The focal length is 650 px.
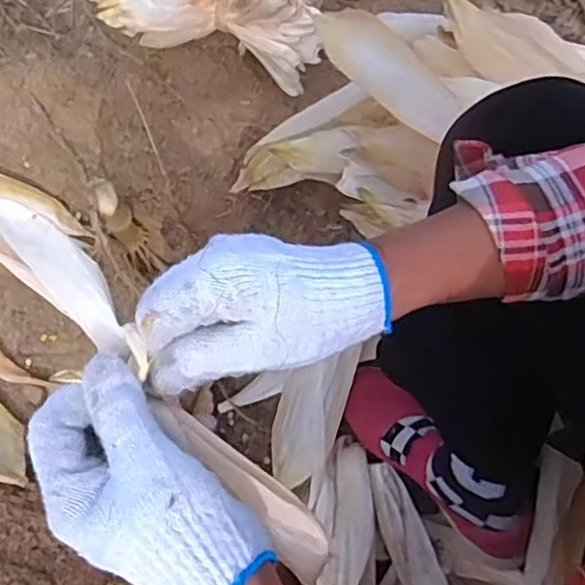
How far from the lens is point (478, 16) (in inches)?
25.19

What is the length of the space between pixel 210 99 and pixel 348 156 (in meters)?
0.218

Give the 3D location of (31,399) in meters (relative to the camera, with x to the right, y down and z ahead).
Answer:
(-0.324, 0.132, 0.793)

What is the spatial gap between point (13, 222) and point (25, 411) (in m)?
0.462

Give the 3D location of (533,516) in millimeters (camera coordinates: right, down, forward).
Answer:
(232, 217, 657)

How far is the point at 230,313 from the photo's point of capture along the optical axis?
0.320 metres

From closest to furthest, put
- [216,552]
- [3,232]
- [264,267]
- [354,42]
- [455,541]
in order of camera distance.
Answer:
[216,552] < [264,267] < [3,232] < [354,42] < [455,541]

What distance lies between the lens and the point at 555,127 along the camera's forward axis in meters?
0.481

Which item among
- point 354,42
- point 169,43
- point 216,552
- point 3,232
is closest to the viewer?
point 216,552

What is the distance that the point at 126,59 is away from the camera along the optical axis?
31.99 inches

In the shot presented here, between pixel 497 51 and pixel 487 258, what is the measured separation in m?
0.366

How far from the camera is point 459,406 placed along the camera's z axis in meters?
0.653

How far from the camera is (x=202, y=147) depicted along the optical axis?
821 mm

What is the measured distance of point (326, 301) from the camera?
1.067ft

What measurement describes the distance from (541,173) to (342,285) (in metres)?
0.139

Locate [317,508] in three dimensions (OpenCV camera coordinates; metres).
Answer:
(0.026, 0.233, 0.718)

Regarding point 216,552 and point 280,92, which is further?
point 280,92

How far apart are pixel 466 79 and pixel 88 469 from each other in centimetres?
50.6

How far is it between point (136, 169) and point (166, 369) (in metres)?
0.553

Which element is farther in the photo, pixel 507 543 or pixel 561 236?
pixel 507 543

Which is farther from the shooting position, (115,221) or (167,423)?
(115,221)

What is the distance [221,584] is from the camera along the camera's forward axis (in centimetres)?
27.7

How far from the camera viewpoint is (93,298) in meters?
0.348
